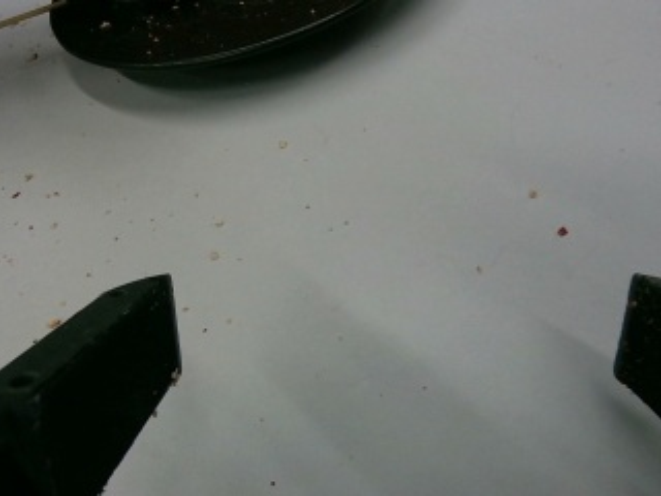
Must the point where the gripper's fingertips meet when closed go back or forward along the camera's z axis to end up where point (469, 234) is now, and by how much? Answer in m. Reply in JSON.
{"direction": "forward", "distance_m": 0.020}

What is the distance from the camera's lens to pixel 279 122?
0.593 ft

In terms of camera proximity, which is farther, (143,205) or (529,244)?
(143,205)

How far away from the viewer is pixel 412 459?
10.2cm

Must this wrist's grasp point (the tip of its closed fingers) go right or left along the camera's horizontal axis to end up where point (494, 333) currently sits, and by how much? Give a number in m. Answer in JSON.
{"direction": "right", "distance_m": 0.027}

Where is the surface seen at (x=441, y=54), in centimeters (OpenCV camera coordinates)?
(4.5, -7.9, 18.2)

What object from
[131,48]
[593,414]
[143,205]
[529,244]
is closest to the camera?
[593,414]

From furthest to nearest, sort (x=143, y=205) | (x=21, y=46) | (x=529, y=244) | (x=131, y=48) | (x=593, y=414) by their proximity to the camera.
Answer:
(x=21, y=46) > (x=131, y=48) > (x=143, y=205) > (x=529, y=244) > (x=593, y=414)

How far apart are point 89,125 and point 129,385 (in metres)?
0.176

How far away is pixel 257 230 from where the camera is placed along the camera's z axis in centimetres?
15.2

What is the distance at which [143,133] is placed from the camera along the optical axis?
0.198 meters

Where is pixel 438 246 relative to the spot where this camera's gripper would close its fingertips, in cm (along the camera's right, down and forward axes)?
(1.7, -0.7, 2.0)

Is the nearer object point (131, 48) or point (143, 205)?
point (143, 205)

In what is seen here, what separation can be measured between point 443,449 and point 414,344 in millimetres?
26

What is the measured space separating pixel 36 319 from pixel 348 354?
0.107 meters

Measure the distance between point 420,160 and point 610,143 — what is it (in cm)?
6.0

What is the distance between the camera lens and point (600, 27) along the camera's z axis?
168 millimetres

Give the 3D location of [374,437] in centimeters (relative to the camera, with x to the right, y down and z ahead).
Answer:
(1.1, 4.5, 10.7)

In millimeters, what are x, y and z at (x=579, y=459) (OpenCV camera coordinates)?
(54, 46, 94)

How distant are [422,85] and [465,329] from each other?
4.04 inches

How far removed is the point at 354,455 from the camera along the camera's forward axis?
10.6 centimetres

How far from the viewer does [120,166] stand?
7.40 inches

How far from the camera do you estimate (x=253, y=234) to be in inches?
5.96

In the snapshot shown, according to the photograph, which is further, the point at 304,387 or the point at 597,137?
the point at 597,137

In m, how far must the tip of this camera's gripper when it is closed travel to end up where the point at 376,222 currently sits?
0.034

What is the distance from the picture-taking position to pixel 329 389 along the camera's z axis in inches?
4.56

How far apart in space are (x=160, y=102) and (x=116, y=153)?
0.108 feet
